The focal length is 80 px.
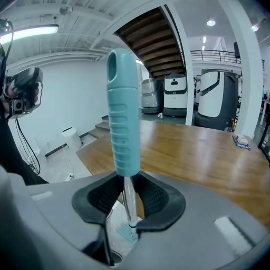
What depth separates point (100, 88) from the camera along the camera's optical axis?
8.252ft

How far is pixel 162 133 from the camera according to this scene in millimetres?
482

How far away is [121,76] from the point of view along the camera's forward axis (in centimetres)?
6.7

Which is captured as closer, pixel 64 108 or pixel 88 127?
pixel 64 108

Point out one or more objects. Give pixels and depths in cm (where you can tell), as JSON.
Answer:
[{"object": "teal grip", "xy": [123, 121], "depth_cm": 7.5}, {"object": "pole", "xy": [129, 203]}]

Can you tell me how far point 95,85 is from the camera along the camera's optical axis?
2.352 metres

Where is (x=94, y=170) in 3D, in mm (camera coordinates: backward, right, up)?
(-296, -167, -151)

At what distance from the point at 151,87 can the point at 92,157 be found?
7.847 ft

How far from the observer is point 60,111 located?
1673 millimetres

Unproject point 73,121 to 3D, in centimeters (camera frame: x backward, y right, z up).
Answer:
(-207.5, -189.9, 39.0)

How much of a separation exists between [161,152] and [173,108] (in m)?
1.897

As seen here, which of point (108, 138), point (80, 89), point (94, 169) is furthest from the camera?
point (80, 89)

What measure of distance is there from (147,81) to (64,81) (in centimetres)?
248.6

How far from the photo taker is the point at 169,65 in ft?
6.495

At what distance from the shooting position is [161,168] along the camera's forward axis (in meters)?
0.265

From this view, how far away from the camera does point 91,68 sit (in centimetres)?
201.6

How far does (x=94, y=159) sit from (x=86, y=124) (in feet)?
8.476

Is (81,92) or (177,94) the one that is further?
(81,92)
